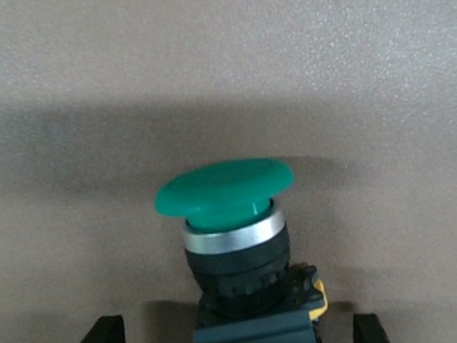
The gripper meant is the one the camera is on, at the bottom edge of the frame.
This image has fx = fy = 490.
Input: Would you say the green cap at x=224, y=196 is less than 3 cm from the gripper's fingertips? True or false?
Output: false
